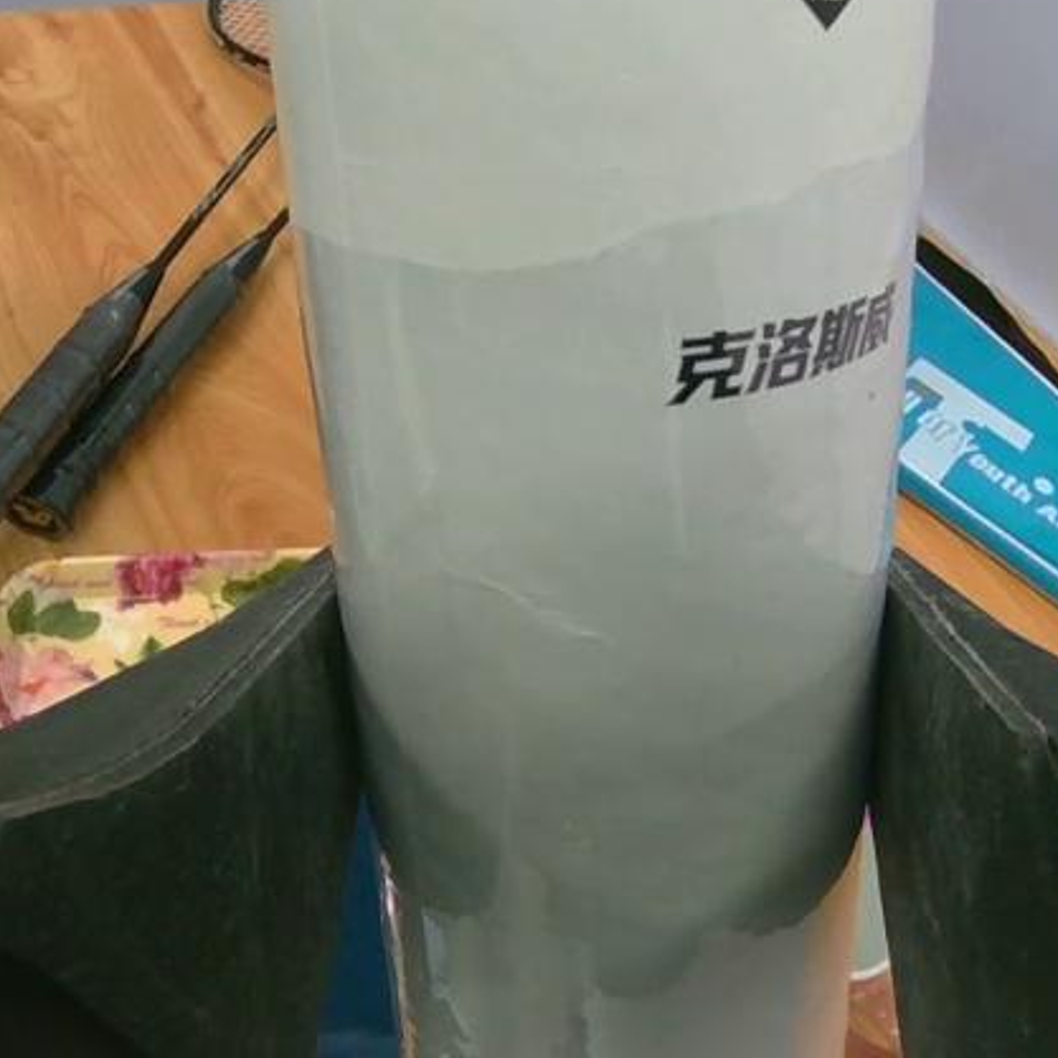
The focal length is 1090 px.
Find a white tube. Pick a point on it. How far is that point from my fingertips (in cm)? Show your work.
Where the fingertips would meet: pixel (566, 575), depth ≈ 14.9 cm
White tube: pixel (602, 29), depth ≈ 7.4 cm
Ahead = object depth − fingertip depth = 7.4 − 14.9 = -7.5 cm
Right of the fingertips ≈ 0.5 cm
Down from the fingertips ≈ -4.6 cm
Total distance = √(ahead² + right² + down²) = √((-7.5)² + 0.5² + (-4.6)²) = 8.8 cm
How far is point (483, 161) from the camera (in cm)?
7.8
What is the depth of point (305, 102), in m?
0.08
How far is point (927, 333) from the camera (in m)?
0.70
